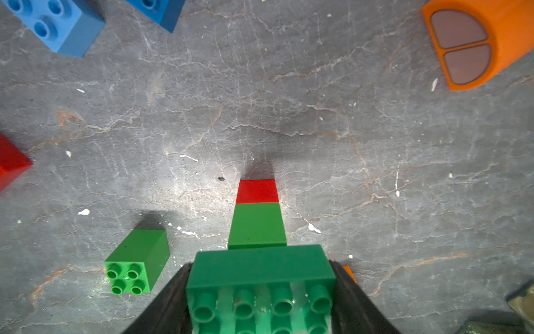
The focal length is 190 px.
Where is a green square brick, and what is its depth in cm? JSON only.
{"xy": [257, 224], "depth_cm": 11.4}
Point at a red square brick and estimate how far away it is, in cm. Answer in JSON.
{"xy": [257, 191], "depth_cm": 15.2}
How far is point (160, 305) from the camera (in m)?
0.067
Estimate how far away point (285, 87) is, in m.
0.146
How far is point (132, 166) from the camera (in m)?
0.164
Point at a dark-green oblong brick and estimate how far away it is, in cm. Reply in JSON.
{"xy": [260, 266], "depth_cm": 8.3}
